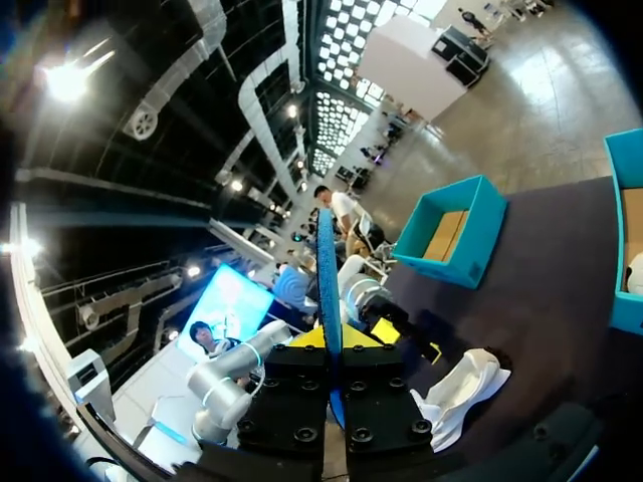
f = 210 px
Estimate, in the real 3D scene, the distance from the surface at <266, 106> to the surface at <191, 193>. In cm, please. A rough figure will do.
~358 cm.
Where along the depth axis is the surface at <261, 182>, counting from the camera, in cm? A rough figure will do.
~755 cm.
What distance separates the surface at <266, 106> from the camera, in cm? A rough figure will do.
~542 cm.
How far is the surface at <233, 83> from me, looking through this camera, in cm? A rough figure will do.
~388 cm.
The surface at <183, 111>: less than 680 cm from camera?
Yep.
